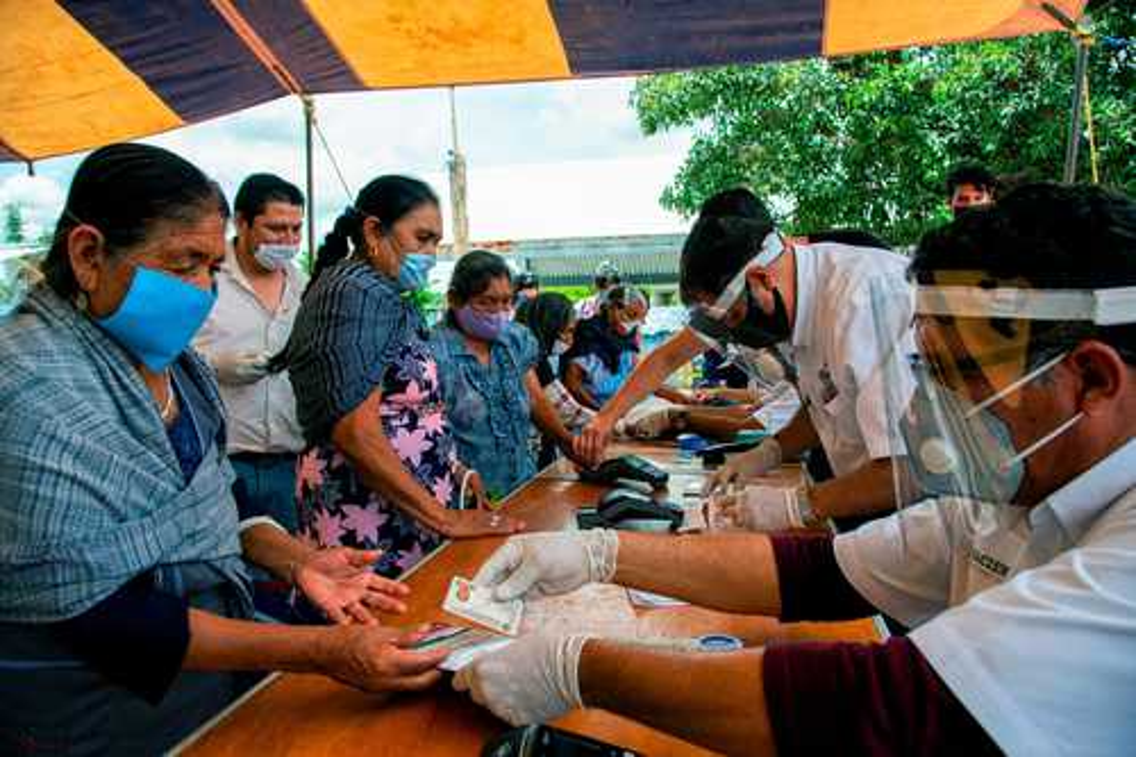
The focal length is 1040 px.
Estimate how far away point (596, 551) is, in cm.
121.7
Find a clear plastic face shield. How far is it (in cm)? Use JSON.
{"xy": [746, 319], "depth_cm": 154.5}
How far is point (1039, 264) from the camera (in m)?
0.834
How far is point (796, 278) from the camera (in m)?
1.540
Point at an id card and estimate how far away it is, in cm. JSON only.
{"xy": [482, 608], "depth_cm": 120.3}
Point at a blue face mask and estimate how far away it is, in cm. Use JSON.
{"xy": [157, 317], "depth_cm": 107.5}
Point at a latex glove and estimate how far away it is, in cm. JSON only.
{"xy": [550, 564], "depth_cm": 119.7}
